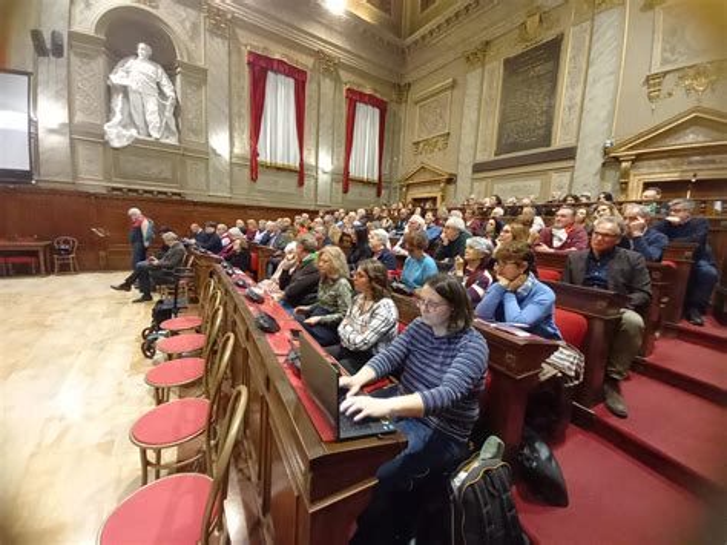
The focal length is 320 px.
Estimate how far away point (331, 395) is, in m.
0.879
